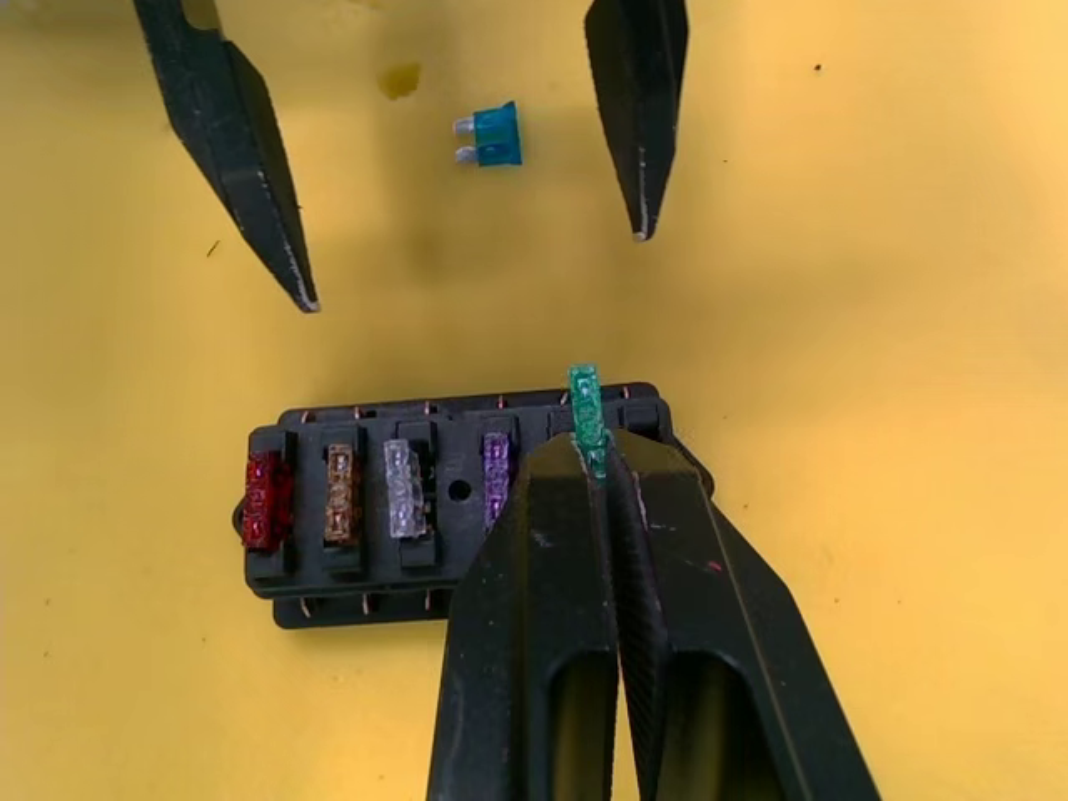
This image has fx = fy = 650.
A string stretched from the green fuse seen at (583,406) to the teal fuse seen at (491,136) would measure 10.7 centimeters.
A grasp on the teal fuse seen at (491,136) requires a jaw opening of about 1.8 centimeters.
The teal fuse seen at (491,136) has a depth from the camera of 17.8 centimeters.
